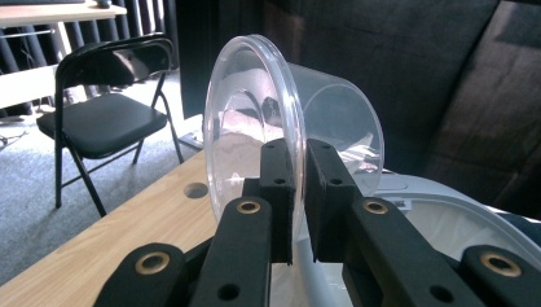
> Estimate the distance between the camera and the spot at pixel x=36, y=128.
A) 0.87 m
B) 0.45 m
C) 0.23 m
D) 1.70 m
D
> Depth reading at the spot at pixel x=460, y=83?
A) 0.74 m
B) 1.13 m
B
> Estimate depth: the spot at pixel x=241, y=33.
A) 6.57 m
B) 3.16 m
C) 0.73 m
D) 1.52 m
D
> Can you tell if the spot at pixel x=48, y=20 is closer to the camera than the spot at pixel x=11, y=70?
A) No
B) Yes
B
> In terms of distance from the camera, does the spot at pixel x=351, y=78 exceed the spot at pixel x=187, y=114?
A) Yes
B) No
B
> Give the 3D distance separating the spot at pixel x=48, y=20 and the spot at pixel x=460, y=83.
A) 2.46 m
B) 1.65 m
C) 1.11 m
B
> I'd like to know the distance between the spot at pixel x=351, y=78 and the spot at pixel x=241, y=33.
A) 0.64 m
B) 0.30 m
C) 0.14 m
A
